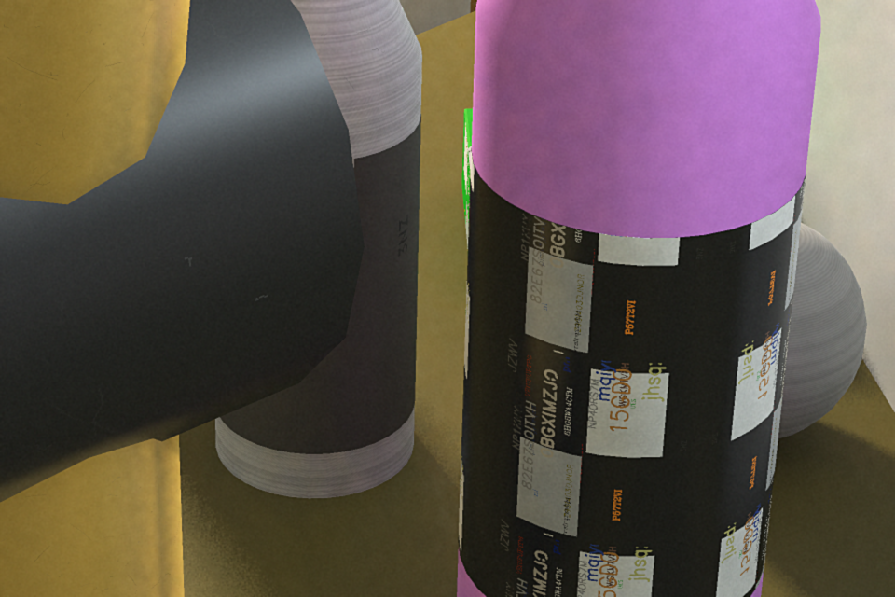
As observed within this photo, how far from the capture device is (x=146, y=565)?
0.52m

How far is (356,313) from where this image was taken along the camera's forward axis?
71.8cm

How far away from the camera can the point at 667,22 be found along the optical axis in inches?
21.75

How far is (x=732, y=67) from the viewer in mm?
557

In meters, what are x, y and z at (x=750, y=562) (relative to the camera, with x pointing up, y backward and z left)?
(-0.063, -0.638, -0.073)

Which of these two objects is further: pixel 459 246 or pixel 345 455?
pixel 459 246

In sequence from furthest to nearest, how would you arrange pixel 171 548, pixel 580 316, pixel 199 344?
pixel 580 316, pixel 171 548, pixel 199 344

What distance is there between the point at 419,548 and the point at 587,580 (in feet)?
0.37

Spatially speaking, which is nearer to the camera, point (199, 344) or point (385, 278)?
point (199, 344)

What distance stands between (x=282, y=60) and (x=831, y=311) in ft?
0.96

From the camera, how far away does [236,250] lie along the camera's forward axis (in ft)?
1.58

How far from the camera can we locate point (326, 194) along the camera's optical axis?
49.1 centimetres

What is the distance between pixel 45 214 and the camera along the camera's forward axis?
454 millimetres

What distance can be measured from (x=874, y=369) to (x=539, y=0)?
11.04 inches

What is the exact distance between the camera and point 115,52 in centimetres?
44.6

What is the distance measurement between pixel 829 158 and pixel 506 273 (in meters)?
0.26

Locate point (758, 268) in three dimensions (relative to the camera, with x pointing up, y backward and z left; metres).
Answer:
(0.007, -0.588, -0.069)

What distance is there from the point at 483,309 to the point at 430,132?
13.23 inches

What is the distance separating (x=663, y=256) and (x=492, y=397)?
6.2 centimetres

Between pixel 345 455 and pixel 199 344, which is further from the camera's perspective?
pixel 345 455

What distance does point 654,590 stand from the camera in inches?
24.49

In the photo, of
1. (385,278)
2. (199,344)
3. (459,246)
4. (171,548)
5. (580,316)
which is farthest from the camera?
(459,246)

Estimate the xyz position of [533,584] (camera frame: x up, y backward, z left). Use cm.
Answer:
(-6.7, -62.8, -2.0)
